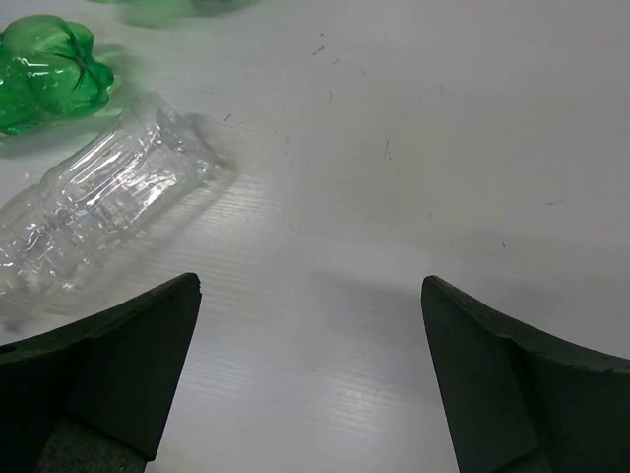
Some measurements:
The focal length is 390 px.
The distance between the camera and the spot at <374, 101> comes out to 27.4 centimetres.
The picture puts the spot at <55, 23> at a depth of 23.6 centimetres.
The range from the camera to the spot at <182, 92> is 27.8 centimetres.
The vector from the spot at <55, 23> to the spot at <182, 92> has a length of 8.1 centimetres.
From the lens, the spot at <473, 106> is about 27.2 centimetres away.
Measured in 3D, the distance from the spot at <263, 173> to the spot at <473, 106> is 15.7 centimetres.
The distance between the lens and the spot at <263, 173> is 27.7 centimetres.
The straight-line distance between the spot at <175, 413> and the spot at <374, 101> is 26.9 centimetres.
